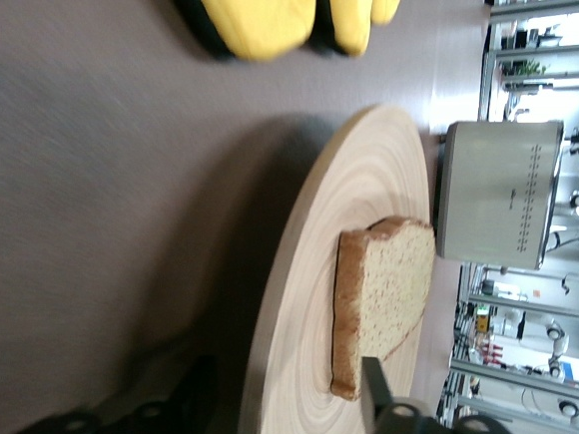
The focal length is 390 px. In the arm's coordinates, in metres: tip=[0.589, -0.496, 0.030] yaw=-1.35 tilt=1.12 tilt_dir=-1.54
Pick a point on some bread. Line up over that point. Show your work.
Bread: at (384, 299)
Where the gripper would land: (227, 371)
Error right in the image ≈ 0.134 m
Error up in the image ≈ -0.010 m (as if seen from straight overhead; perspective puts the point's pixel above the landing spot)
Image right, in the arm's axes = (cos(yaw), sin(yaw)) = (cos(-1.35), sin(-1.35)) = (0.219, -0.976)
Image up, in the arm's axes = (-sin(yaw), cos(yaw)) = (0.976, 0.219)
Move = error right · image right + error up · image up = 0.134 · (0.219, -0.976) + (-0.010) · (0.976, 0.219) = (0.020, -0.133) m
Target = tip + move = (0.589, -0.496) + (0.020, -0.133) = (0.609, -0.629) m
Length of the move = √(0.020² + (-0.133)²) = 0.134 m
Lined up already (within 0.02 m)? 0.134 ≥ 0.02, so no
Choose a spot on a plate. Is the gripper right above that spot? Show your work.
Plate: at (319, 299)
Where the gripper would land: (227, 371)
Error right in the image ≈ 0.072 m
Error up in the image ≈ 0.010 m
Image right, in the arm's axes = (cos(yaw), sin(yaw)) = (cos(-1.35), sin(-1.35)) = (0.219, -0.976)
Image up, in the arm's axes = (-sin(yaw), cos(yaw)) = (0.976, 0.219)
Move = error right · image right + error up · image up = 0.072 · (0.219, -0.976) + 0.010 · (0.976, 0.219) = (0.026, -0.068) m
Target = tip + move = (0.589, -0.496) + (0.026, -0.068) = (0.615, -0.564) m
Length of the move = √(0.026² + (-0.068)²) = 0.073 m
Lined up (within 0.02 m)? 0.073 ≥ 0.02, so no
